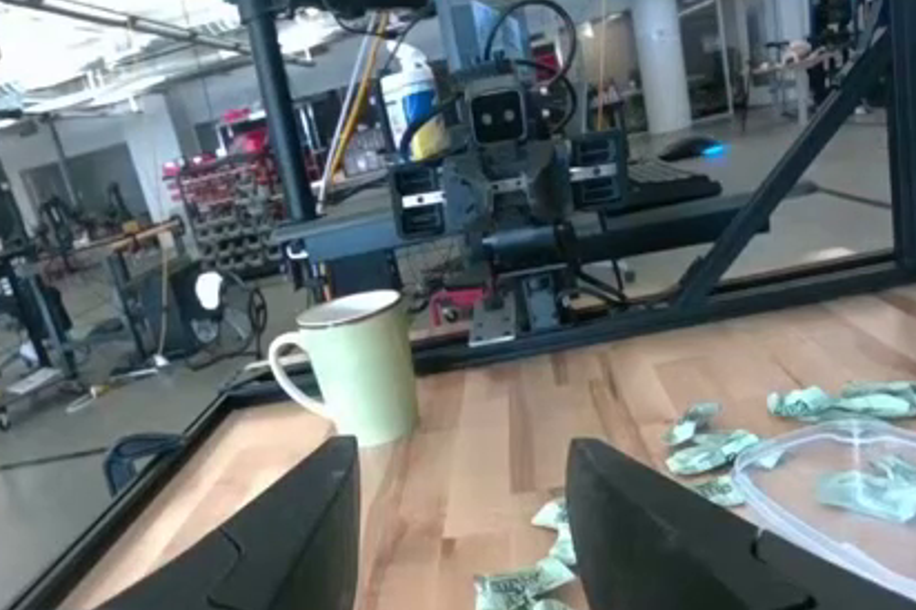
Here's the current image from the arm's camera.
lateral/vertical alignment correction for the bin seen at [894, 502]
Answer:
20.5 centimeters to the right, 11.6 centimeters down
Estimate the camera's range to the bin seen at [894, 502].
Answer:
approximately 31.1 centimeters
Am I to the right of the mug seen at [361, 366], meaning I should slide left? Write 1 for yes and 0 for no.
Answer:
1
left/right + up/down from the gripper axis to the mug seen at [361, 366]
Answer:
3.7 centimeters to the left, 12.4 centimeters down
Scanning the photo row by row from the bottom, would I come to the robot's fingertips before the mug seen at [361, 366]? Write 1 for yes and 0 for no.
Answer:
1
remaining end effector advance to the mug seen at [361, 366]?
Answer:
approximately 35.4 centimeters
